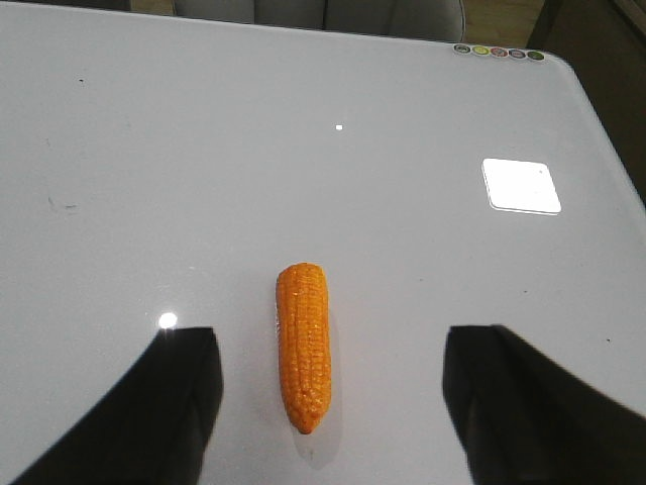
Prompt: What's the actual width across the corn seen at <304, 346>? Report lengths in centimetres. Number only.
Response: 4

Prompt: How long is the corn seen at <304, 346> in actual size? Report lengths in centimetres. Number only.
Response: 13

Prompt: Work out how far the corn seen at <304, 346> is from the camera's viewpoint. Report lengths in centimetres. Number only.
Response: 37

